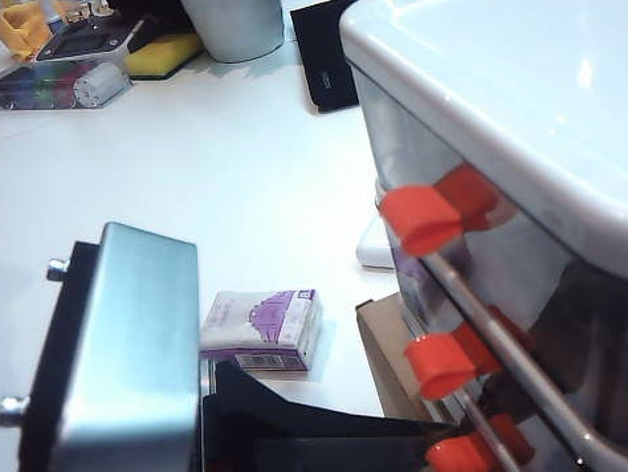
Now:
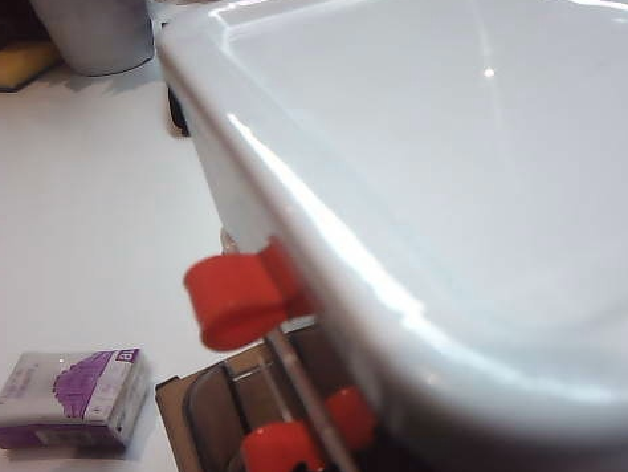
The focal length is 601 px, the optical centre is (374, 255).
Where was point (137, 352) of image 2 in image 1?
[313, 291]
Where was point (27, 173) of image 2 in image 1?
[188, 149]
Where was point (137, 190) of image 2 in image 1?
[285, 161]
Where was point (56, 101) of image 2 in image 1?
[203, 86]
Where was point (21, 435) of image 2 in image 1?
[224, 358]
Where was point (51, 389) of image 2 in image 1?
[247, 319]
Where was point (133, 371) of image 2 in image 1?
[312, 307]
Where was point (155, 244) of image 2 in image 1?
[309, 207]
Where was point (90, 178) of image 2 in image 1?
[243, 152]
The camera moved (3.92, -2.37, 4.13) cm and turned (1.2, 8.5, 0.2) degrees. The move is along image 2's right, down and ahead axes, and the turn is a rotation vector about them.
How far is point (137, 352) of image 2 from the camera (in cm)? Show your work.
In image 1: (313, 291)
Lens distortion: small
With the camera's turn undone = (313, 291) rotated by (-1.2, -8.5, -0.2) degrees = (221, 305)
Parallax in x = 221 − 137 = 84 px
Pixels from centre = 221 − 374 = -153 px
Depth = (focal length × move right − pixels from centre × move ahead) / parallax = (601 × 3.92 − (-153) × 4.13) / 84 = (2355.92 − (-631.89)) / 84 = 2987.81 / 84 = 35.6 cm
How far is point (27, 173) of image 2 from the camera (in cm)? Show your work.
In image 1: (188, 149)
Lens distortion: small
With the camera's turn undone = (188, 149) rotated by (-1.2, -8.5, -0.2) degrees = (85, 157)
Parallax in x = 85 − 27 = 58 px
Pixels from centre = 85 − 374 = -289 px
Depth = (focal length × move right − pixels from centre × move ahead) / parallax = (601 × 3.92 − (-289) × 4.13) / 58 = (2355.92 − (-1193.57)) / 58 = 3549.49 / 58 = 61.2 cm
